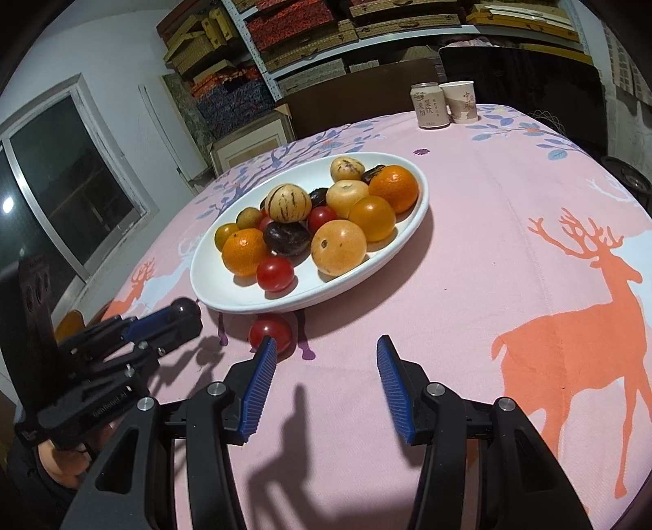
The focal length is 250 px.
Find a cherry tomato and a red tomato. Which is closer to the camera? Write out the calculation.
Cherry tomato: at (275, 273), depth ≈ 19.0 cm
Red tomato: at (270, 324), depth ≈ 16.1 cm
Depths: 16.1 < 19.0
Closer to the camera: red tomato
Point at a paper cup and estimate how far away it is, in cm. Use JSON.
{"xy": [460, 94], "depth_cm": 32.2}
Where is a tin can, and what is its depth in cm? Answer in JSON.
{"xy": [428, 100], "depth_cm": 34.6}
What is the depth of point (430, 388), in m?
0.076
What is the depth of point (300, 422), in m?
0.131
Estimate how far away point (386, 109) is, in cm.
105.4
